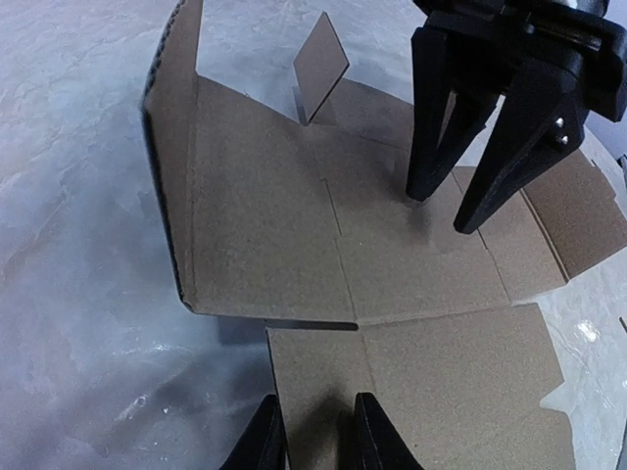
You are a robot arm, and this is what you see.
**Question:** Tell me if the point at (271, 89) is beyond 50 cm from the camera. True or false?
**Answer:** False

